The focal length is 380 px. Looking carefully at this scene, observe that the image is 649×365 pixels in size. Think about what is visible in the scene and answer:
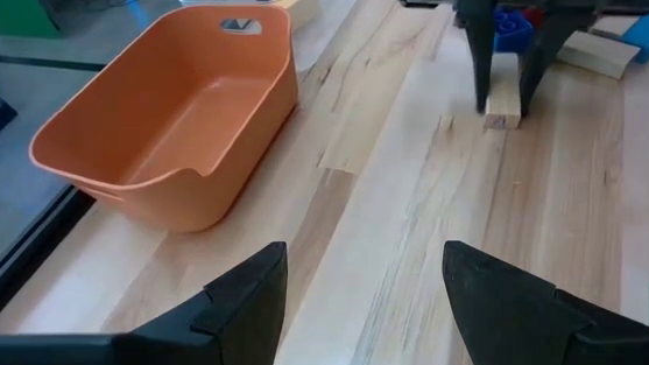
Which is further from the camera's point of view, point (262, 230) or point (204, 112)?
point (204, 112)

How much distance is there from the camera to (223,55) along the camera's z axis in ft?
1.25

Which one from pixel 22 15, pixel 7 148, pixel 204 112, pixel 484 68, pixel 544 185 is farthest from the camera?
pixel 22 15

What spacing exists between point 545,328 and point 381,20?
419mm

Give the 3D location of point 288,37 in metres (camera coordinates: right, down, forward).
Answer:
(-0.029, -0.118, 0.312)

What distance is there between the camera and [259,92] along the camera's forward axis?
0.39 m

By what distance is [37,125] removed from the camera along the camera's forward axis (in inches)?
79.14

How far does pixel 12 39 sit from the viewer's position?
108.95 inches

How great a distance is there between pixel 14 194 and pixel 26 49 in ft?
4.88

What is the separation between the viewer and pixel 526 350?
6.7cm

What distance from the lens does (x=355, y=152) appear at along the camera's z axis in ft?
1.03

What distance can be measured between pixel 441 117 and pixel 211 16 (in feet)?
0.75

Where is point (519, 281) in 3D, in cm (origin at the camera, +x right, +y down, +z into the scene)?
(4.0, 2.0, 7.6)

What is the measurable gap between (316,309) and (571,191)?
18.9cm

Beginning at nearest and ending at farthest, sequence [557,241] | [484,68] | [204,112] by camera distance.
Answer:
[557,241] → [484,68] → [204,112]

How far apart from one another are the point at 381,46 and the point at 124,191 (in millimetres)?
288

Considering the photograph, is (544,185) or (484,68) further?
(484,68)

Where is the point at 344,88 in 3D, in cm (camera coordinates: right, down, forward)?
(1.9, -9.1, 36.8)

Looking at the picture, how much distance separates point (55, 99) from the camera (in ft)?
6.97

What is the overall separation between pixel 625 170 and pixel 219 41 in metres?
0.35

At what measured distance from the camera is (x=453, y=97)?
32.9 cm

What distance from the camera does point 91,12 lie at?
9.198 ft
